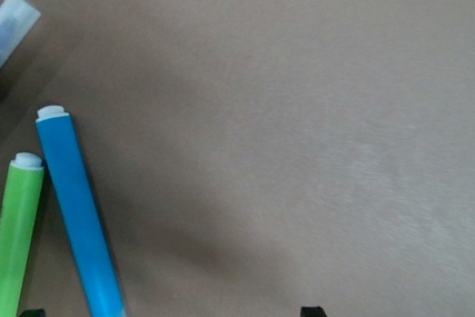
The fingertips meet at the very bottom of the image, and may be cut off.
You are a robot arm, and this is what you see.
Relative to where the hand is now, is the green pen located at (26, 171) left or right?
Left, I think.

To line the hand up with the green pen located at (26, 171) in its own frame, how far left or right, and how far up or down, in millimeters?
Aligning the claw with the green pen located at (26, 171) in gripper coordinates takes 64 mm to the left and 52 mm up.

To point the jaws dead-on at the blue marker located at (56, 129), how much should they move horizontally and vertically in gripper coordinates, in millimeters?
Move 51 mm to the left and 70 mm up.

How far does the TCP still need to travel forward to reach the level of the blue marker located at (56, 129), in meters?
Looks like 0.03 m.

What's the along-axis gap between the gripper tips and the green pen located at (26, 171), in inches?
Estimated 1 in.

